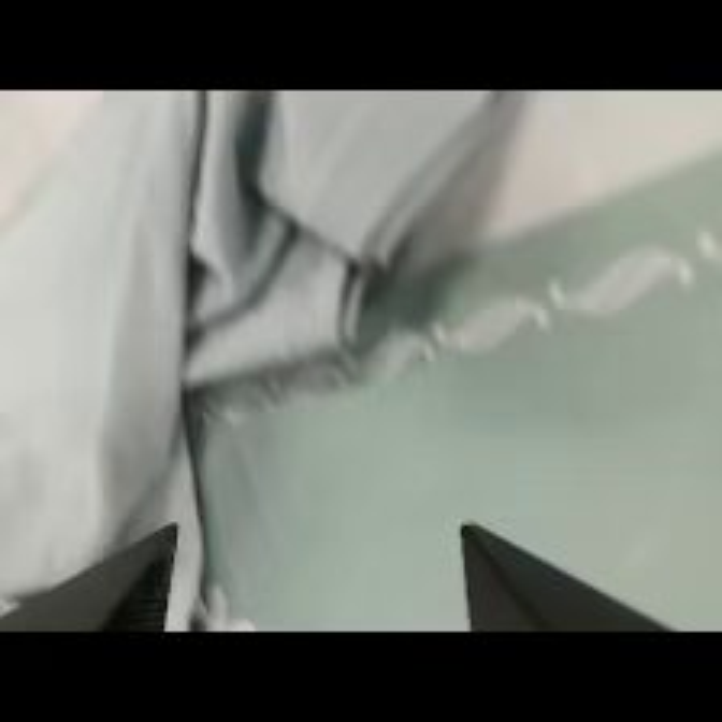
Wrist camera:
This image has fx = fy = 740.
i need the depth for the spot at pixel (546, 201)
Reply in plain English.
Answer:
7.1 inches or so.
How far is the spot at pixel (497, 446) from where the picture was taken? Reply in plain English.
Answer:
About 8.1 inches.
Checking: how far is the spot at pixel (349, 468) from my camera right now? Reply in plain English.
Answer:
Its depth is about 9.7 inches.
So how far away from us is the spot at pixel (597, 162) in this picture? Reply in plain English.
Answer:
That's 6.7 inches.
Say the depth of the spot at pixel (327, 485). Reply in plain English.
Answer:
Somewhere near 10.1 inches.
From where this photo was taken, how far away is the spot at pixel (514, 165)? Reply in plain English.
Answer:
Looks like 7.2 inches.
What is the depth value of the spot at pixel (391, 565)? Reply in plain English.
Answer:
About 9.8 inches from the camera.
